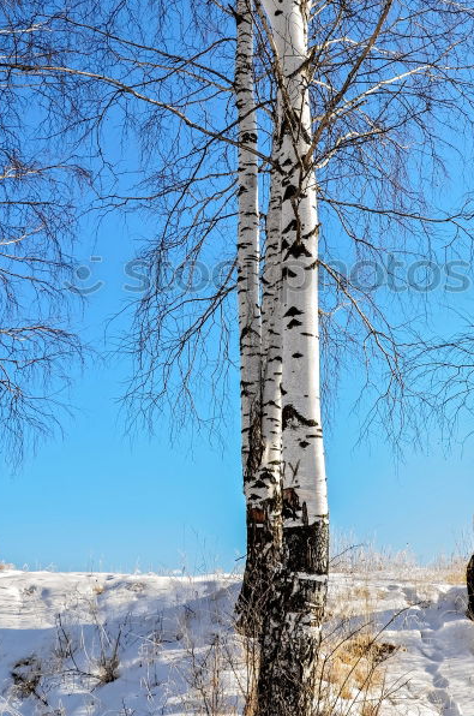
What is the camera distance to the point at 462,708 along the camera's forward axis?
6391 millimetres

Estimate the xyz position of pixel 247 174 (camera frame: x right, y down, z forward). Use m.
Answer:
(0.10, -1.69, 7.26)

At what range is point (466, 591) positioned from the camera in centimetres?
835

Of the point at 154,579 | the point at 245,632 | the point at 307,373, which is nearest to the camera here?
the point at 307,373

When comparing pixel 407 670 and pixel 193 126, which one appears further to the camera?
pixel 407 670

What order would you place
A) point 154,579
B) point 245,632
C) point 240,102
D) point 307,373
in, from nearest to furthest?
point 307,373
point 245,632
point 240,102
point 154,579

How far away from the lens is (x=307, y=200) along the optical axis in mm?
4629

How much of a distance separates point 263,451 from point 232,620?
5.48 ft

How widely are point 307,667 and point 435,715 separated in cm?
243

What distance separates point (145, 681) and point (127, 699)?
0.23 m

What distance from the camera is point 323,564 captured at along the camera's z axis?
4.36 meters

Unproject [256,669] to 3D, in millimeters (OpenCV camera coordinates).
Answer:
(119, 1806, 4880)

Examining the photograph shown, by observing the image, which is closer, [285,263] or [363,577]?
[285,263]

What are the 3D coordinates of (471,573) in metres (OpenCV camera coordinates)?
(2.24, 2.04, 7.80)

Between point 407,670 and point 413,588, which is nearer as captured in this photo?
point 407,670

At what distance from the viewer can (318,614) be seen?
172 inches

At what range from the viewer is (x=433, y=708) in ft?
21.0

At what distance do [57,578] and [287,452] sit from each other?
6.03 metres

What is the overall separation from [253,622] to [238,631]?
29.2 inches

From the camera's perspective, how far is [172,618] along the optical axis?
7967 mm

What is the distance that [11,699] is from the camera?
713 centimetres

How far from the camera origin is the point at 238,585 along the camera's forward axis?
8.49 m

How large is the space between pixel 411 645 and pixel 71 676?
118 inches
